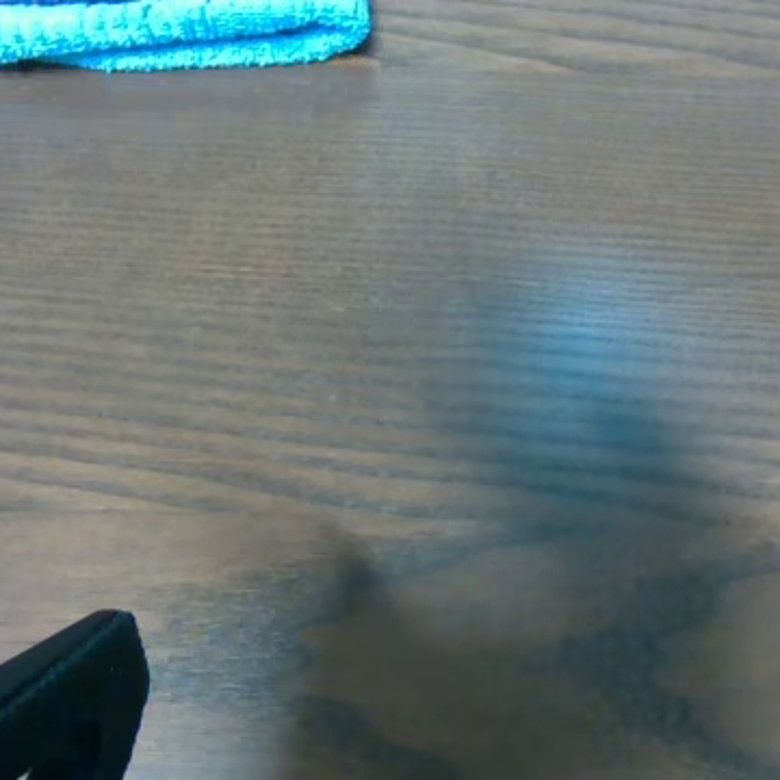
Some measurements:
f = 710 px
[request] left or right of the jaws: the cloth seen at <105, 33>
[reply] left
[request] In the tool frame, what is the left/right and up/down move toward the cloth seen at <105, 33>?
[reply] left: 0.126 m and up: 0.077 m
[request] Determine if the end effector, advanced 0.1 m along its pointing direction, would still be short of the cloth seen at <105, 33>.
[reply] yep
